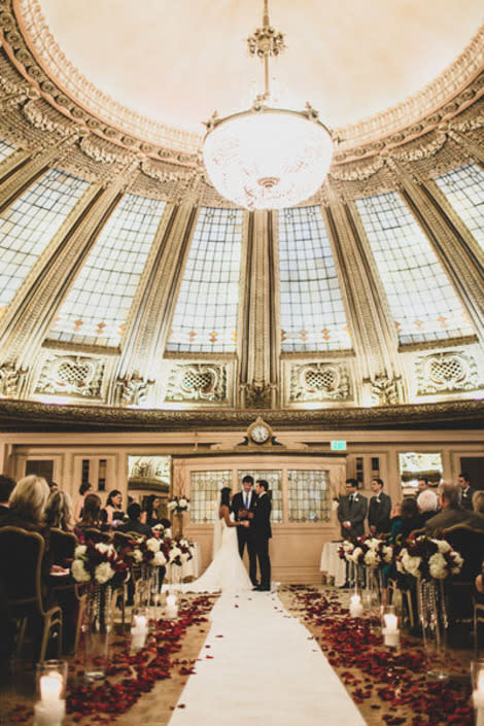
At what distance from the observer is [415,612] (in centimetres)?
647

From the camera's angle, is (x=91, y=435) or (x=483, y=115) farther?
(x=91, y=435)

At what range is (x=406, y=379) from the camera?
58.4ft

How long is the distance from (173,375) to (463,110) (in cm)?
1081

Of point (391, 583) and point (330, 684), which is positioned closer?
point (330, 684)

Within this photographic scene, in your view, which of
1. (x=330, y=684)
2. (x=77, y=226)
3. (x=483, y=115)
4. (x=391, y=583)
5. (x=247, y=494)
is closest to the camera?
(x=330, y=684)

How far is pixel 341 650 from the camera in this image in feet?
17.7

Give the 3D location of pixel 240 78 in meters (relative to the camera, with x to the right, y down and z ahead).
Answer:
(-0.04, -6.87, 14.31)

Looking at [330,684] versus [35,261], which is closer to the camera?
[330,684]

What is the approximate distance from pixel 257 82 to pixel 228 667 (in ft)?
43.7

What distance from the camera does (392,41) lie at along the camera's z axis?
12.8 meters

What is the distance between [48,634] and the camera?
185 inches

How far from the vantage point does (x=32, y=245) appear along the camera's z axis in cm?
1642

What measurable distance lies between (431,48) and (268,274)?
754cm

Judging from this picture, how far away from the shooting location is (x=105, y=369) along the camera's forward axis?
18156 millimetres

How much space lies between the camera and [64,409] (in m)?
16.5

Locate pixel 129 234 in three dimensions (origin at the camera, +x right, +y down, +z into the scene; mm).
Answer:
(-3293, -3759, 17281)

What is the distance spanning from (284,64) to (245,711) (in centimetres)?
1354

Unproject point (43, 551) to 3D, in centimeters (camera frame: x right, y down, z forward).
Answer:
(-147, 140, 439)

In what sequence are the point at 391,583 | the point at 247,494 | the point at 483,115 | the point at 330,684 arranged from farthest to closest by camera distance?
the point at 483,115
the point at 247,494
the point at 391,583
the point at 330,684

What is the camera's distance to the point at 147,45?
42.9ft

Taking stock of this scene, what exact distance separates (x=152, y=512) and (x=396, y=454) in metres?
9.20

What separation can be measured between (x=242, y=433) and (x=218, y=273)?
4.98 metres
